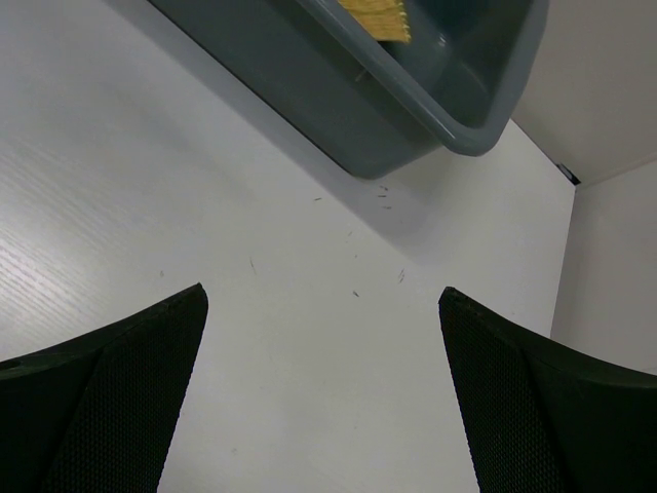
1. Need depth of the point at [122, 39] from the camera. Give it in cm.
33.7 cm, roughly.
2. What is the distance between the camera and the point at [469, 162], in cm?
That's 53.4 cm.
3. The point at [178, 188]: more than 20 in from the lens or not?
no
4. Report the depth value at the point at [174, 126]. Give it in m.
The point at [174, 126] sits about 0.340 m away.
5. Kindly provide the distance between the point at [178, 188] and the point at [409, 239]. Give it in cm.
Roughly 23.9 cm.
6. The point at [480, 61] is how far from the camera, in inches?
Approximately 17.8 in.
